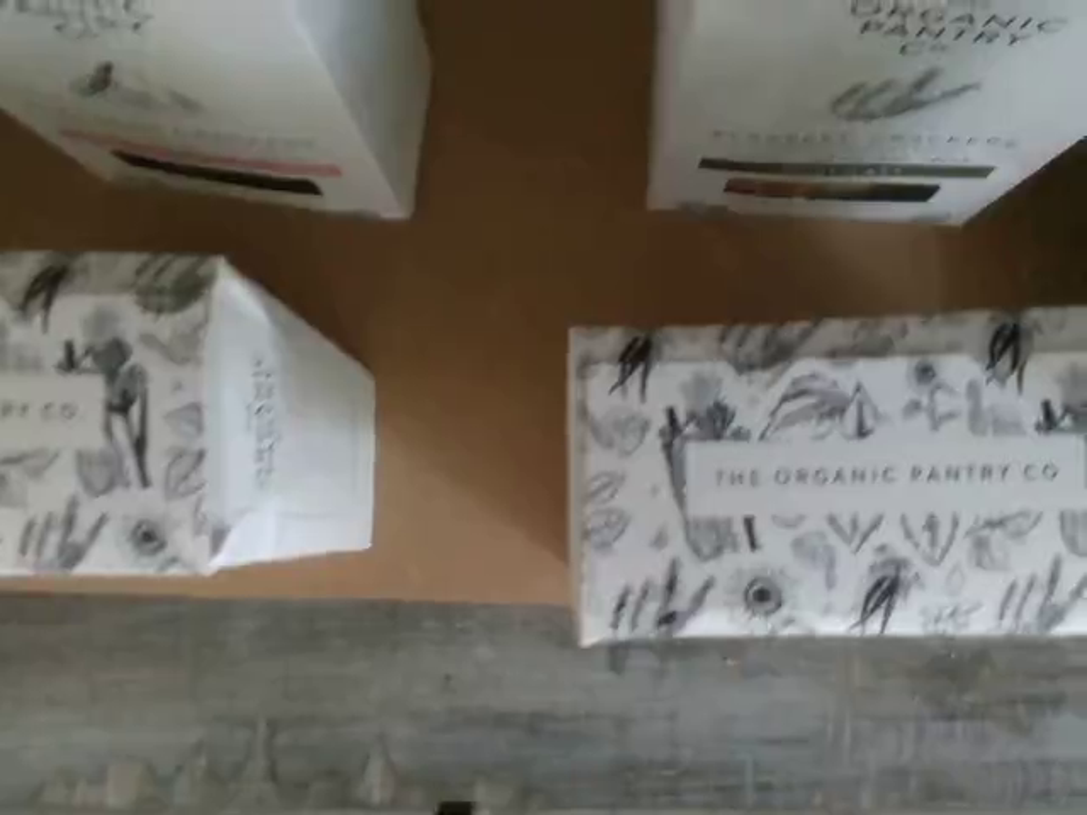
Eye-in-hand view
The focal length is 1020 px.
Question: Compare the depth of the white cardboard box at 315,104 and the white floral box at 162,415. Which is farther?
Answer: the white cardboard box

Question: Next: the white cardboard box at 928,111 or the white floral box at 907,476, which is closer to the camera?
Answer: the white floral box

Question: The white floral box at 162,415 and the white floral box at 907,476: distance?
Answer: roughly 14.6 cm

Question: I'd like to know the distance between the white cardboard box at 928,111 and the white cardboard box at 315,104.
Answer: roughly 17.1 cm

